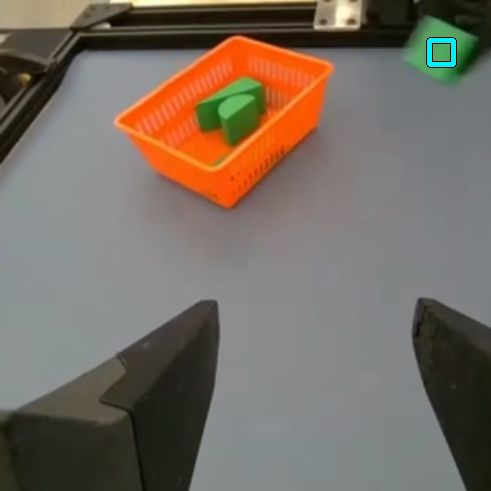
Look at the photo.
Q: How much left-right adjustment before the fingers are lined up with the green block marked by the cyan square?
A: Right: 9.4 centimetres.
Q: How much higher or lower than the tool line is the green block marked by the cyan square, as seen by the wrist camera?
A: Up: 7.8 centimetres.
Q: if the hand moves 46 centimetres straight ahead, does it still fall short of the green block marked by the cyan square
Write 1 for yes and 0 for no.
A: 0
